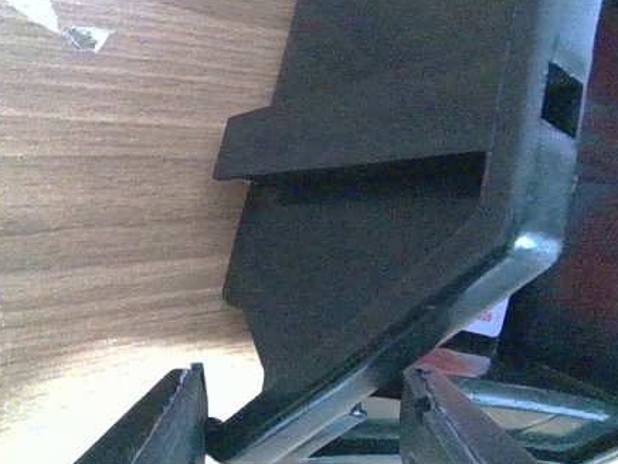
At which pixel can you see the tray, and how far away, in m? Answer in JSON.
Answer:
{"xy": [413, 70], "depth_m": 0.085}

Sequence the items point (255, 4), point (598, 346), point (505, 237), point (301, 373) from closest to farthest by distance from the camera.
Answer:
point (505, 237)
point (301, 373)
point (255, 4)
point (598, 346)

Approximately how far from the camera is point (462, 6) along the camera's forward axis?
0.281 ft

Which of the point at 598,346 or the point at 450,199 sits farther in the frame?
the point at 598,346

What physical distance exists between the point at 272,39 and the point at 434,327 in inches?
3.38

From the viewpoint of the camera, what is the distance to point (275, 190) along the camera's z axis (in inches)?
4.66

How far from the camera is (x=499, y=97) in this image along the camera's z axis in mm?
69

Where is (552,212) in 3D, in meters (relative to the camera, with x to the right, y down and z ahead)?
(0.027, -0.002, 0.063)

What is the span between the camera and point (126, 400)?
11.3 centimetres

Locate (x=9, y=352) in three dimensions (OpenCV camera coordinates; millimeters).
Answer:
(-54, 22, 100)

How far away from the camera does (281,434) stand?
0.287 feet

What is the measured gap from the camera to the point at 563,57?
6.7 centimetres

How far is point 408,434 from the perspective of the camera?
0.090 meters

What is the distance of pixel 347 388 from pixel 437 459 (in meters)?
0.015

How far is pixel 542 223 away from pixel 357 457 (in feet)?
0.218

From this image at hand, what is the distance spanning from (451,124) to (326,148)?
1.01 inches

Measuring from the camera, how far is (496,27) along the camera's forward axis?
0.078 meters

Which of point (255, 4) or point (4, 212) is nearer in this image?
point (4, 212)
